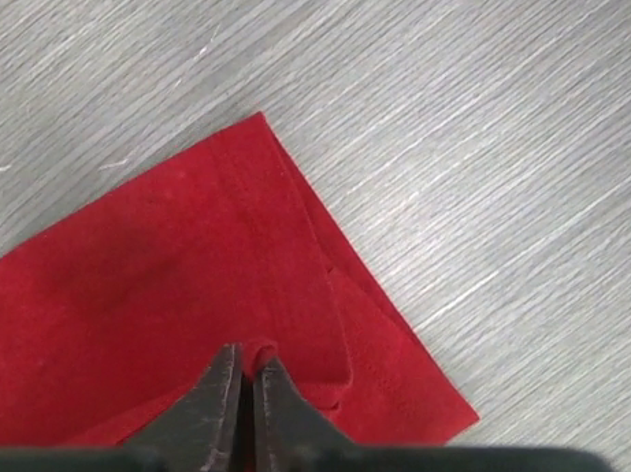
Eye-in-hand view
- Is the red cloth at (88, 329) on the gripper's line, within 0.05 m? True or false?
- false
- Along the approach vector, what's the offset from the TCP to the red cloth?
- approx. 0.058 m
